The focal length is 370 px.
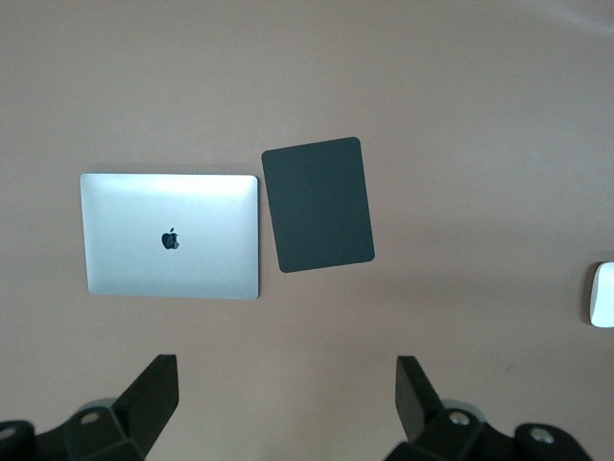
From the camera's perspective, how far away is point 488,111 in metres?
0.595

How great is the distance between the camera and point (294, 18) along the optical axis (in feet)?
1.928

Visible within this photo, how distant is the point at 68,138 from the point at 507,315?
813mm

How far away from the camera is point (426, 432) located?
0.102 m

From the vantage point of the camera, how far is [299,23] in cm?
58.8

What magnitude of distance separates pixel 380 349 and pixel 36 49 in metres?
0.771

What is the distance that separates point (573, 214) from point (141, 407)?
27.61 inches

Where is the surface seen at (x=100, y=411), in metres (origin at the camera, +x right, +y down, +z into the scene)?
(-0.061, 0.052, 0.108)

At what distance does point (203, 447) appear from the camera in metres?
0.702

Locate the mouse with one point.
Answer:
(602, 295)

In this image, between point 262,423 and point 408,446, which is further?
point 262,423

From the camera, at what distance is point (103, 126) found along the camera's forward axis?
0.624 m

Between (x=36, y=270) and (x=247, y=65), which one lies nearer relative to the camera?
(x=247, y=65)

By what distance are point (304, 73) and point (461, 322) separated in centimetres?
49.7

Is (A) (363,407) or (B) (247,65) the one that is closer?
(B) (247,65)

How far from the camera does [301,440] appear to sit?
691 millimetres

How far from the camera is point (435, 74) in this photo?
1.937ft

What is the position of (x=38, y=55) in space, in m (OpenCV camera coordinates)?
(-0.450, -0.297, 0.612)
